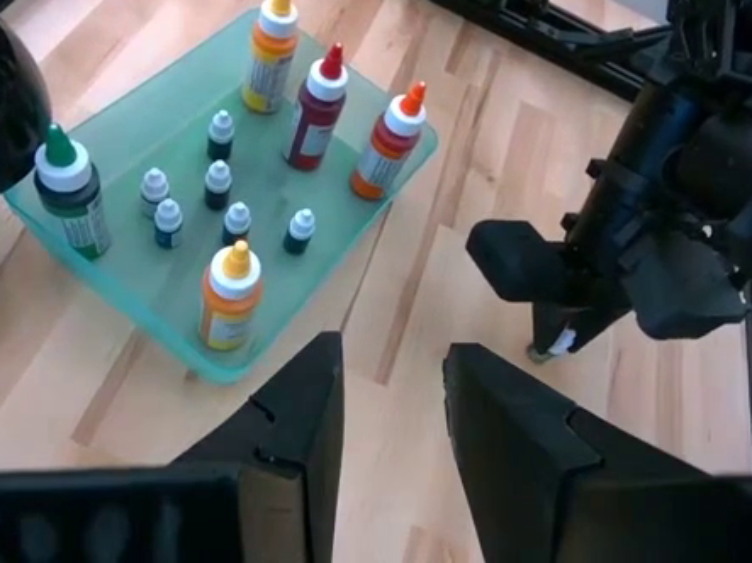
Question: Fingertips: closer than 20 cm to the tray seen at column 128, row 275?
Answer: No

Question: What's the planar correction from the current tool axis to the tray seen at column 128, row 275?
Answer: 16.5 cm left, 8.2 cm down

